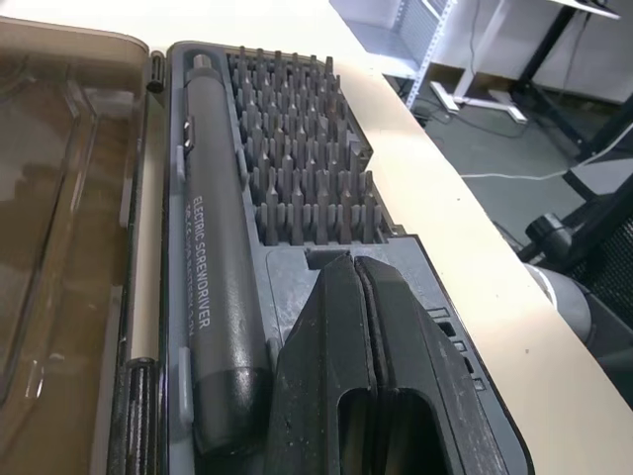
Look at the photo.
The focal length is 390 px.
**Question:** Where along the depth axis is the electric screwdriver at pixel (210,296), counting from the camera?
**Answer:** Around 95 mm.

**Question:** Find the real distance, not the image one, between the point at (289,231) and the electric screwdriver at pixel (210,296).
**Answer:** Around 36 mm.

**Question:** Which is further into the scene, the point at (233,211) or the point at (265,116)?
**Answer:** The point at (265,116).

